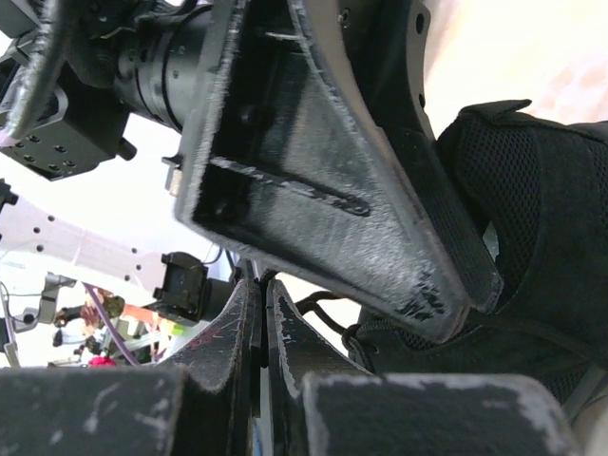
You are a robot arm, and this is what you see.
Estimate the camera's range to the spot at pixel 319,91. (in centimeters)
That's 10.9 centimeters.
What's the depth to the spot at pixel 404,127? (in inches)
6.0 inches.
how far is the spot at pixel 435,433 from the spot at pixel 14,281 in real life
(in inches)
The distance is about 42.5 inches.
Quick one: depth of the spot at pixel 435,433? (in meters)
Close to 0.031 meters.
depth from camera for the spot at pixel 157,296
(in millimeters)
Maybe 508 millimeters.
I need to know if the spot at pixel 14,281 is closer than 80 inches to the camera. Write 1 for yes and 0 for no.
1
